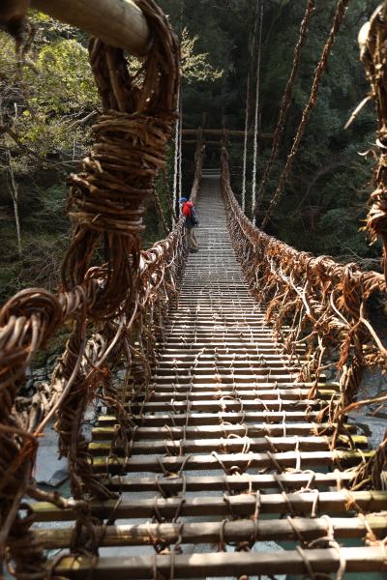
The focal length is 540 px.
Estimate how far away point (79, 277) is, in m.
3.24
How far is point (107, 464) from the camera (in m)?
3.60
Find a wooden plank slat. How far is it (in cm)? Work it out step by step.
Location: (224, 445)
Edge pixels: (89, 449), (366, 441)
Span in the image = √((366 − 89)² + (449 − 441)²) = 277 px
Physical span ≈ 195.0 cm
Depth = focal length × physical span ÷ span in the image = 540 × 195.0 ÷ 277 = 380.1 cm
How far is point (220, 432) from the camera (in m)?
3.93
